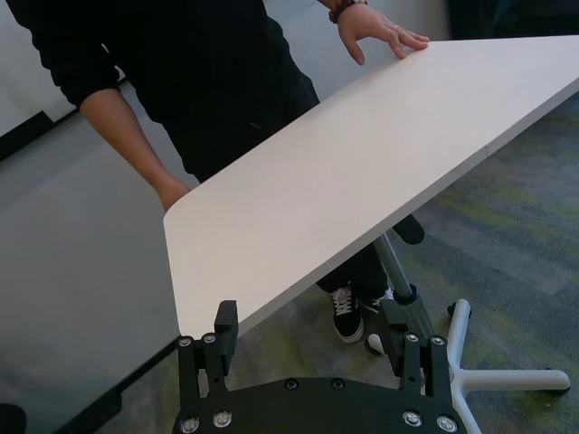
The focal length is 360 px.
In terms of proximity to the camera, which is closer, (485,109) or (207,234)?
(485,109)

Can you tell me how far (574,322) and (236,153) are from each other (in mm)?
974

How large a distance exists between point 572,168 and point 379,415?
1.577 metres

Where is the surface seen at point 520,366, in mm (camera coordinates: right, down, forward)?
(606, 376, 905)

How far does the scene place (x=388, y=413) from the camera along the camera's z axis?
0.331ft

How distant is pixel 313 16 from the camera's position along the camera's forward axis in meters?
1.356

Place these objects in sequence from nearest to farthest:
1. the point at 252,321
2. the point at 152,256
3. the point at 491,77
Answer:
1. the point at 252,321
2. the point at 491,77
3. the point at 152,256

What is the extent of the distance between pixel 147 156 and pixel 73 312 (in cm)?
97.4

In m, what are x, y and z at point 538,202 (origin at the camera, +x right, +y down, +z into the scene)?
(0.896, -0.066, 1.243)

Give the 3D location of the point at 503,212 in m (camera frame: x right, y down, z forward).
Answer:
(0.799, -0.032, 1.290)

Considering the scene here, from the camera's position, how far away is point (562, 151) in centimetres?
136.7

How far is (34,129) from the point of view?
109.4cm

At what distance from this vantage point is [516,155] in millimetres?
1471

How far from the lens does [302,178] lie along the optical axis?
0.502 metres

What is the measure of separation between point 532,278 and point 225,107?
1010 millimetres

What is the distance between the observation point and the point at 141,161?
72.7 cm

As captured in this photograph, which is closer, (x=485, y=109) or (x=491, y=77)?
(x=485, y=109)

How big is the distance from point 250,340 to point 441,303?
2.405 feet

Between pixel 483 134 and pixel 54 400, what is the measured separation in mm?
1820

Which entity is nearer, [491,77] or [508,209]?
[491,77]

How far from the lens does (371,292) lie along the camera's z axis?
1134 millimetres

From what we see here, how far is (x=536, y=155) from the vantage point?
1.410 meters

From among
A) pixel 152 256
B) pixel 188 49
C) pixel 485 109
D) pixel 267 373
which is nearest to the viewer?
pixel 485 109
